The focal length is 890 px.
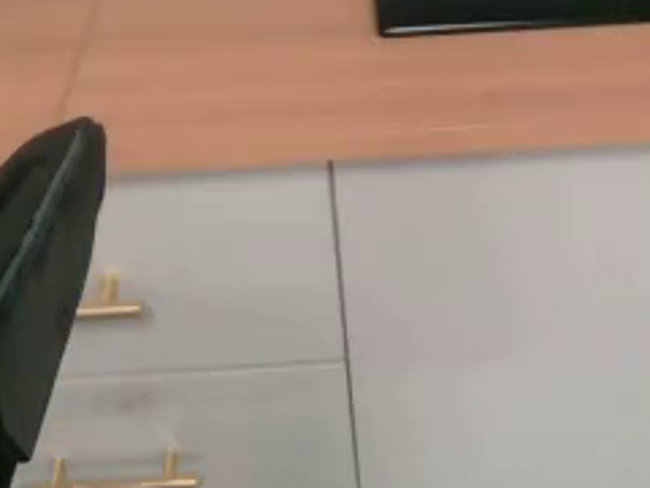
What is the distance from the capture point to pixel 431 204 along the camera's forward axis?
21.23 inches

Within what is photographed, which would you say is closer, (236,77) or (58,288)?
(58,288)

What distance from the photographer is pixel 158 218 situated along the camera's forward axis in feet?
1.791

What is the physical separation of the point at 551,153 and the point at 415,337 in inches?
7.86

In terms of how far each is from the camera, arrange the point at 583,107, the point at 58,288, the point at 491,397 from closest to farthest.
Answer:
the point at 58,288 < the point at 583,107 < the point at 491,397

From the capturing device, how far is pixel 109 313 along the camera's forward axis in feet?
1.976

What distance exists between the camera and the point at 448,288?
0.606 metres

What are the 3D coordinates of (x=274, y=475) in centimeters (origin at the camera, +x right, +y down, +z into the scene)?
(-4.5, 20.3, 80.9)

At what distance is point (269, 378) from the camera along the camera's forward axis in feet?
2.253

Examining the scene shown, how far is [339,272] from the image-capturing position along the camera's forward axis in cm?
59.2

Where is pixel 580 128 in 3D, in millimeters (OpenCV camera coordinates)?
(142, -64, 487)

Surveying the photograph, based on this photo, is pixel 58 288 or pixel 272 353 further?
pixel 272 353

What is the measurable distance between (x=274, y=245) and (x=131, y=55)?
150 millimetres

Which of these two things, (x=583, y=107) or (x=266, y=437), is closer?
(x=583, y=107)

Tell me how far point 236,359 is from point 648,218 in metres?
0.309

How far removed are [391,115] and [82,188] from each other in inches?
15.51

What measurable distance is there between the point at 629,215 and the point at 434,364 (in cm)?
20.1

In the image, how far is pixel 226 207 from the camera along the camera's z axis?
21.26 inches

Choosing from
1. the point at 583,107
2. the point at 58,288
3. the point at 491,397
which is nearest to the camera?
the point at 58,288

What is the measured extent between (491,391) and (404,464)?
0.434 ft

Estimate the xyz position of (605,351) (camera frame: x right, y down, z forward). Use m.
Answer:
(0.210, 0.080, 0.668)

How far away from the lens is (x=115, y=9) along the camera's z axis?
59.2 cm

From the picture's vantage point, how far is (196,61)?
54.6 centimetres
